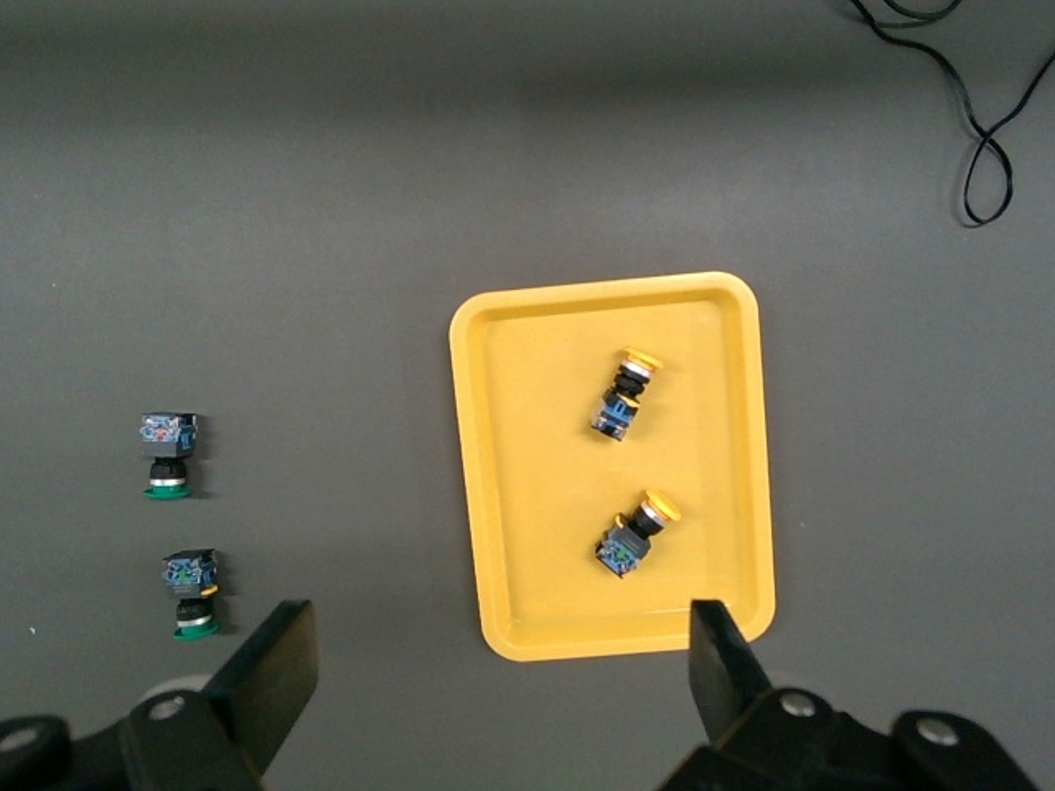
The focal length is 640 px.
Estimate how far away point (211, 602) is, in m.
0.610
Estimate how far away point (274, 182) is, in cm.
57.4
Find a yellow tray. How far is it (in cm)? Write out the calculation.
Location: (536, 353)
Endpoints: (600, 282), (633, 651)
Apparent span = √((633 - 600)² + (651 - 282)²) = 370 px
Actual span ≈ 33.3 cm
Depth = focal length × actual span / apparent span = 640 × 33.3 / 370 = 57.6 cm
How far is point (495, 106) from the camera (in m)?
0.561
